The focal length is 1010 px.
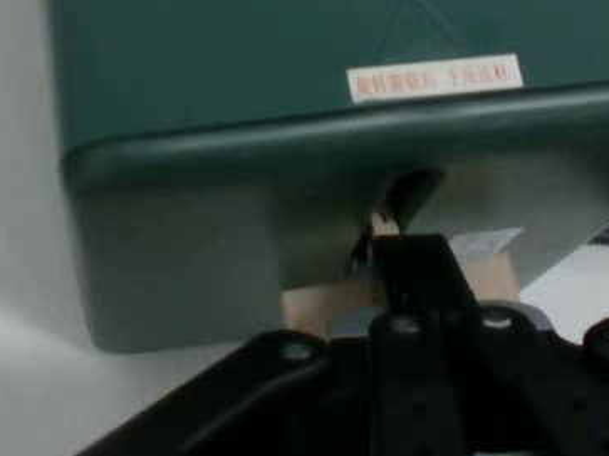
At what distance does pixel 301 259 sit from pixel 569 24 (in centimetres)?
7.9

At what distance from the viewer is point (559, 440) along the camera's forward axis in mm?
115

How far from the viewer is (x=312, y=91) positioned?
0.556 ft

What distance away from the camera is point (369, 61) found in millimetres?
172

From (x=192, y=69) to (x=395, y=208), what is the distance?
5.7 centimetres

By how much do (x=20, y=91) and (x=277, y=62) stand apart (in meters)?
0.184

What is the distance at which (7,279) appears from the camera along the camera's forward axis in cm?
31.1

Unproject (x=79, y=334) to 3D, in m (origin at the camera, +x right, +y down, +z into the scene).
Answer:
(-0.069, 0.033, 0.310)

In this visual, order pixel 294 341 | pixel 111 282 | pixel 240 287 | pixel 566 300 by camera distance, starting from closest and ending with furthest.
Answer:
pixel 294 341
pixel 111 282
pixel 240 287
pixel 566 300

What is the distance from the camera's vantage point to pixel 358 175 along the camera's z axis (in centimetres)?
17.9

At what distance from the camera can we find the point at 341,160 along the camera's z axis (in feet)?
0.567

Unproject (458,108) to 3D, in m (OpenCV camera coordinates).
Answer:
(0.026, -0.020, 0.173)

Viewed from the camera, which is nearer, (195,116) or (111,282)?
(195,116)

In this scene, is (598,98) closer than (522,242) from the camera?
Yes

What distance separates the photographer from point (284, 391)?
0.450ft

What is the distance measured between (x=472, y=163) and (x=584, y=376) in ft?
0.196

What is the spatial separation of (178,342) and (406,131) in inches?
5.73

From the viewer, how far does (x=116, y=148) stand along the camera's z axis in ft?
0.538

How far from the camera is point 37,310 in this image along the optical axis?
31.0cm

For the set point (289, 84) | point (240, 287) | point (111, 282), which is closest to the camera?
point (289, 84)

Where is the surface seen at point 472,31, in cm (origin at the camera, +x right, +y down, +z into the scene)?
(2.9, -3.4, 17.6)

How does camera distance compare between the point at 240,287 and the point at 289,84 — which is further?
the point at 240,287

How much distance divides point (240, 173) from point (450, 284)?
40 mm
